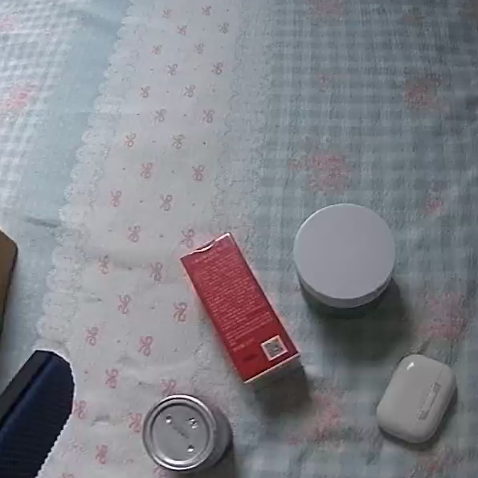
Is there more horizontal room between the white earbud case at x=417, y=400 and the right edge of the photo than between it and the left edge?
Answer: No.
If only the right half of the picture were kept, would the white earbud case at x=417, y=400 be cropped out?
Answer: No.
